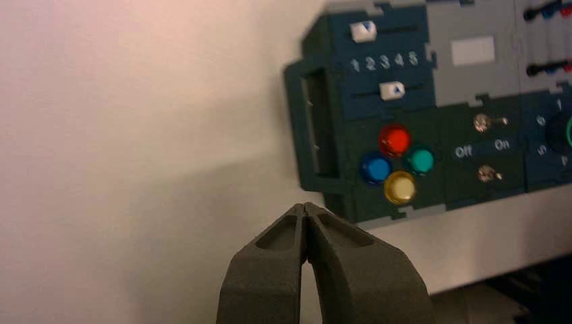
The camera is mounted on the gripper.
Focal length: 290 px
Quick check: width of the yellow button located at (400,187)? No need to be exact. 30 millimeters
